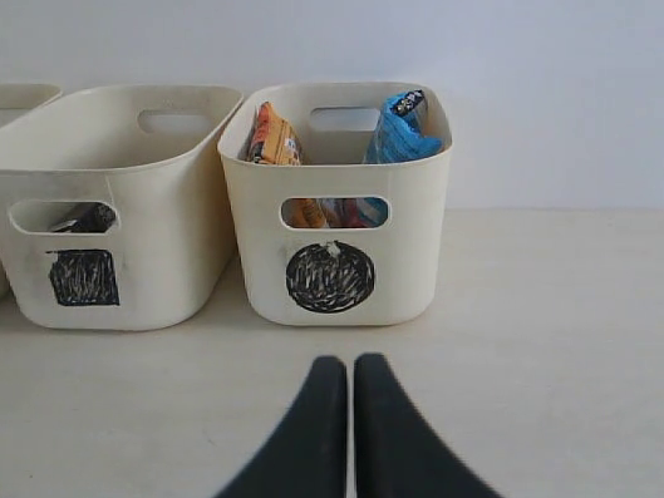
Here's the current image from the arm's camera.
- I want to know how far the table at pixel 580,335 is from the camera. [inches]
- 19.0 in
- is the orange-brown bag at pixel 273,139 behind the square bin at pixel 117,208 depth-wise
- Yes
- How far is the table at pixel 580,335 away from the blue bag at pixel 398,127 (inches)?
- 8.8 in
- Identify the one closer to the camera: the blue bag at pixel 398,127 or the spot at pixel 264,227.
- The spot at pixel 264,227
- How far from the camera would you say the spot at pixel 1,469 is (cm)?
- 38.9 cm
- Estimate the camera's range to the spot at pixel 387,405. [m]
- 0.095 m
